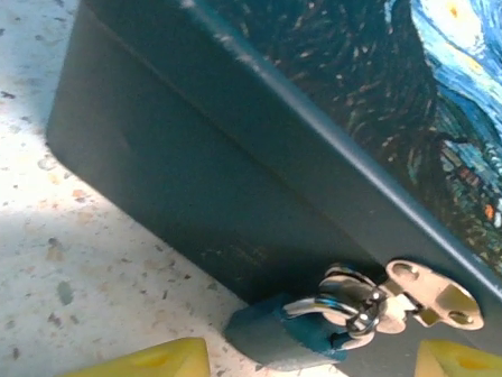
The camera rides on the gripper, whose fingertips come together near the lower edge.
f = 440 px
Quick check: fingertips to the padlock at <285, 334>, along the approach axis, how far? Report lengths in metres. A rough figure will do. 0.01 metres in the pointing direction.
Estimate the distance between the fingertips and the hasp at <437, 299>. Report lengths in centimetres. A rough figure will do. It's 3 centimetres.
